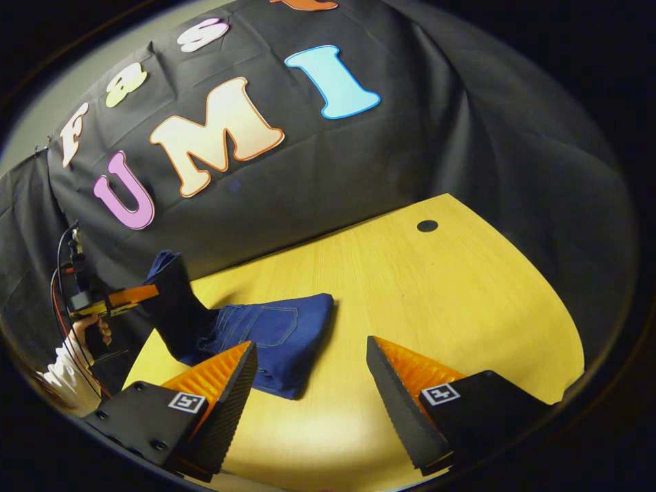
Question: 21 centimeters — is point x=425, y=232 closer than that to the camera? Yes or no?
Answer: No.

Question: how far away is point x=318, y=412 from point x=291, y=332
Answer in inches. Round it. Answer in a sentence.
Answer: The real-world distance between point x=291, y=332 and point x=318, y=412 is approximately 7 inches.

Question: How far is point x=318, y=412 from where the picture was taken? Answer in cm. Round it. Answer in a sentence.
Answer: Relative to the camera, point x=318, y=412 sits at a depth of 25 centimeters.

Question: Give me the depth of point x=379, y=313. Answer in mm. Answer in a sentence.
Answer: Measured from the camera, point x=379, y=313 is 381 millimeters away.

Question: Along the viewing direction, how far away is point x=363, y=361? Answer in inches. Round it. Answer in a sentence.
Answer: Point x=363, y=361 sits 12 inches from the camera.

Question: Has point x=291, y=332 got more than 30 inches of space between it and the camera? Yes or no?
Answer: No.

